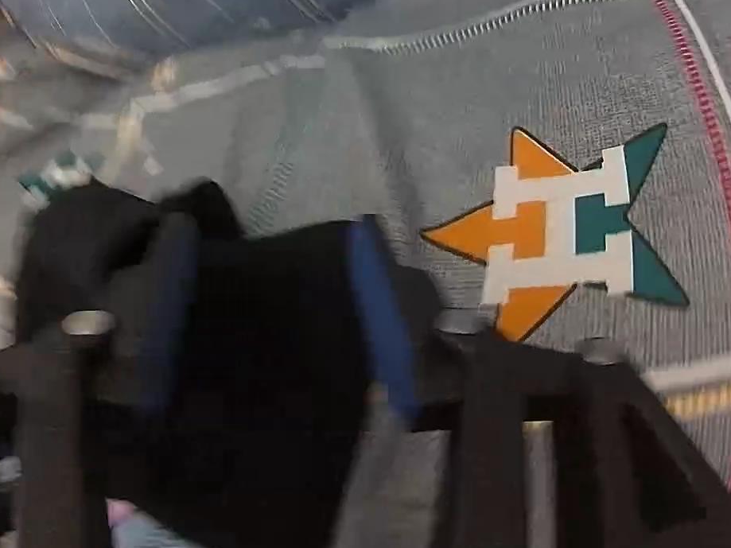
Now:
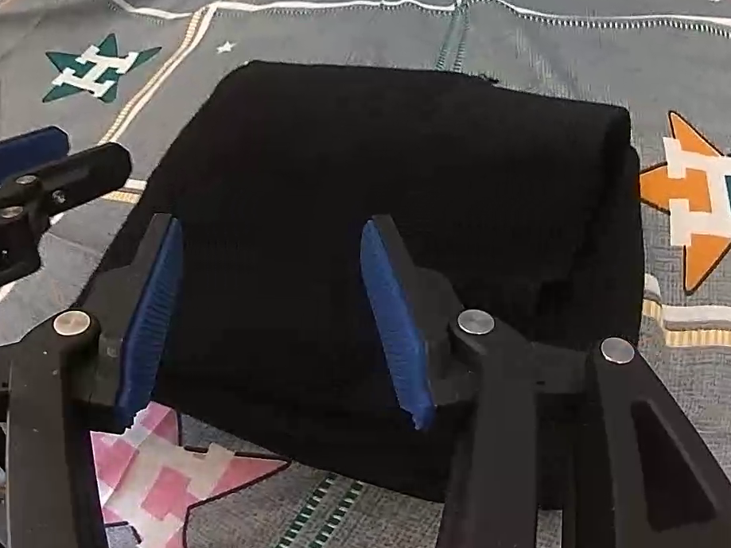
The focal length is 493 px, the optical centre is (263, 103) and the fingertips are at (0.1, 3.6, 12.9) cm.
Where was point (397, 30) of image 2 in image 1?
[266, 100]
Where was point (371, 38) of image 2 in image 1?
[246, 110]
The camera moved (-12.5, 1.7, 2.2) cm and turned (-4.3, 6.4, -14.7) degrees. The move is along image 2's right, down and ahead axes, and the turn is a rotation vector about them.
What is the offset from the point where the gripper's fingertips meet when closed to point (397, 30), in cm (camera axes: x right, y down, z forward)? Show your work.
In image 1: (266, 100)
Lens distortion: small
Corrected for the turn = (266, 100) rotated by (4.3, -6.4, 14.7) degrees = (217, 57)
Disparity in x = 217 - 397 = -180 px
Pixels from centre = 217 - 263 = -46 px
Depth = (focal length * move right - pixels from centre * move ahead) / disparity = (493 * (-12.5) - (-46) * 2.2) / (-180) = (-6162.5 - (-101.2)) / (-180) = -6061.3 / (-180) = 33.7 cm
Right of the camera ≈ 9.5 cm
Down from the camera ≈ -5.2 cm
From the fingertips = (right, down, depth) - fingertips = (9.5, -5.2, 33.7) - (0.1, 3.6, 12.9) = (9.4, -8.8, 20.8) cm
Would closing now pinch that exact spot? no
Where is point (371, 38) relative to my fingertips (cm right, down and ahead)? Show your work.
In image 1: (246, 110)
Lens distortion: small
Corrected for the turn = (246, 110) rotated by (4.3, -6.4, 14.7) degrees = (194, 62)
Disparity in x = 194 - 371 = -177 px
Pixels from centre = 194 - 263 = -69 px
Depth = (focal length * move right - pixels from centre * move ahead) / disparity = (493 * (-12.5) - (-69) * 2.2) / (-177) = (-6162.5 - (-151.8)) / (-177) = -6010.7 / (-177) = 34.0 cm
Right of the camera ≈ 7.6 cm
Down from the camera ≈ -4.6 cm
From the fingertips = (right, down, depth) - fingertips = (7.6, -4.6, 34.0) - (0.1, 3.6, 12.9) = (7.5, -8.2, 21.1) cm
Would closing now pinch that exact spot? no
